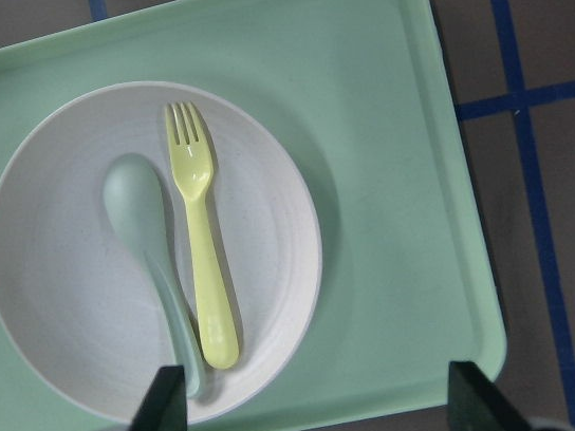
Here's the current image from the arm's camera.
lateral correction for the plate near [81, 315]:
Left
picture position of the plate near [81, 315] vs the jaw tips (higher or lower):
Higher
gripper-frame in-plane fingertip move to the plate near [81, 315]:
Left: 5.3 in, down: 1.0 in
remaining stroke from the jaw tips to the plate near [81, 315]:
5.5 in
